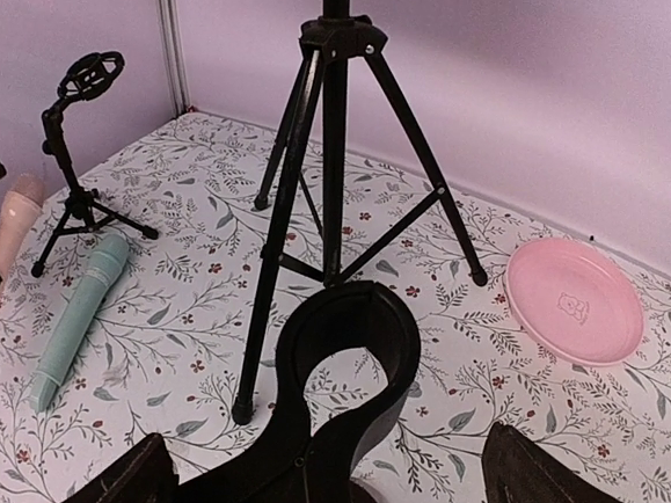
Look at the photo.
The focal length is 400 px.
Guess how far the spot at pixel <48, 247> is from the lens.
17.2 inches
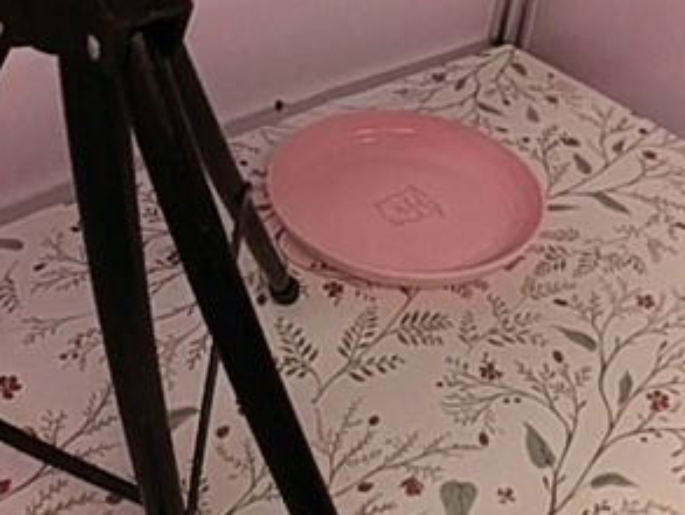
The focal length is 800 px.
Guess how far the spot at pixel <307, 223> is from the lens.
21.6 inches
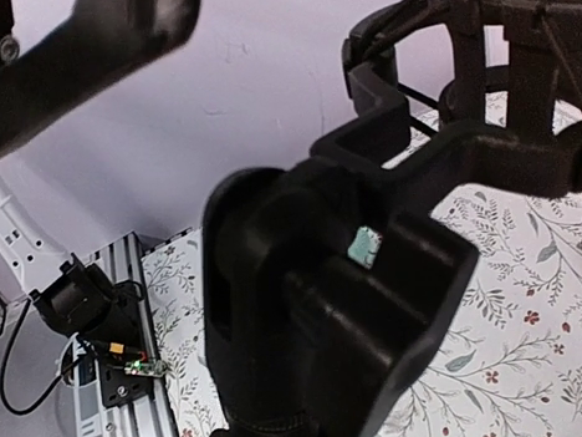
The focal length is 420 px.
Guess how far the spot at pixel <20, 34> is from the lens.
17.8 inches
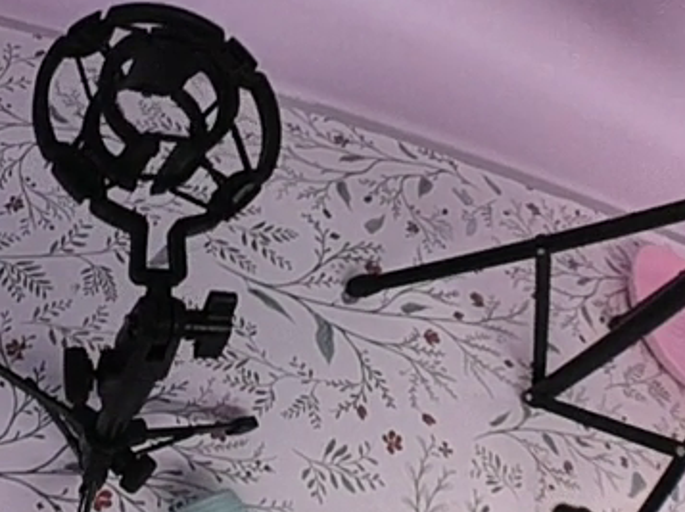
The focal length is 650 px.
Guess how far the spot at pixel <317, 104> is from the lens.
25.1 inches
